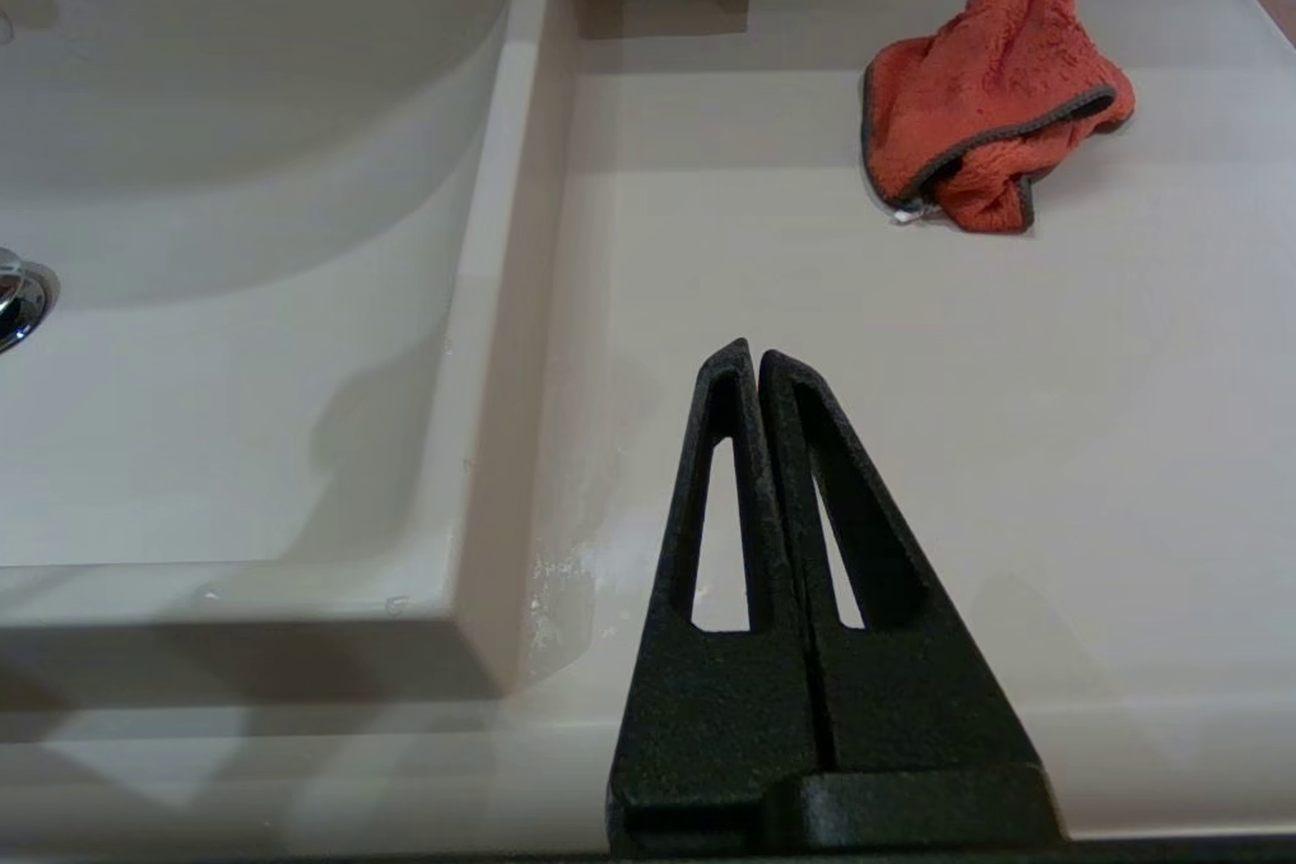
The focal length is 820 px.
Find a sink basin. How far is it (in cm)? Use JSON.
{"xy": [237, 133], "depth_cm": 42.5}
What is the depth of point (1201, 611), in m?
0.246
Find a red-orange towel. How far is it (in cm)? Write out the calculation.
Location: (997, 91)
Edge pixels: (877, 192), (1091, 43)
Apparent size = sqrt((1091 - 877)**2 + (192 - 43)**2) = 261 px
Actual size ~ 11.0 cm
Distance = focal length * actual size / apparent size = 820 * 11.0 / 261 = 34.6 cm
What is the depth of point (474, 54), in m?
0.392
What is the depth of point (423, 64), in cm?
39.9
